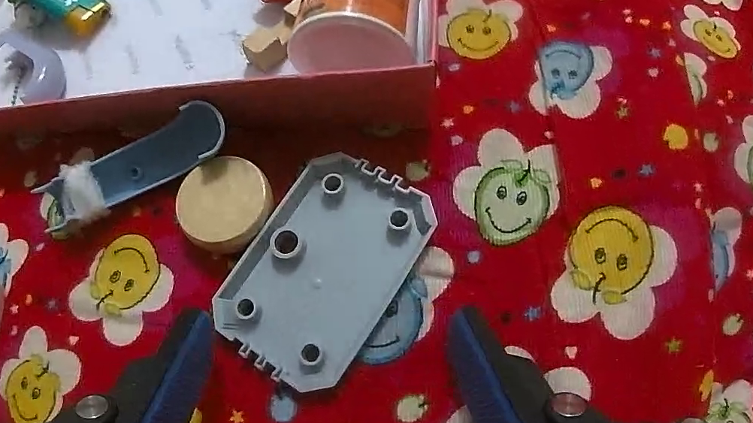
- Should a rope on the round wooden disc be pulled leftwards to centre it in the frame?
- No.
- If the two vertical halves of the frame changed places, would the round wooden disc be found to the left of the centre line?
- No.
